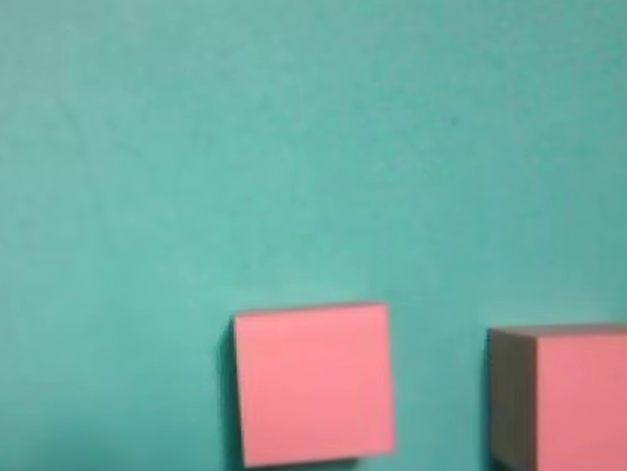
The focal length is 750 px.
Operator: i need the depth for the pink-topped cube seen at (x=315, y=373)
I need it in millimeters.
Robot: Close to 144 millimeters.
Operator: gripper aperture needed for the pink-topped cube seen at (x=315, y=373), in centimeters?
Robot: 2.9 centimeters
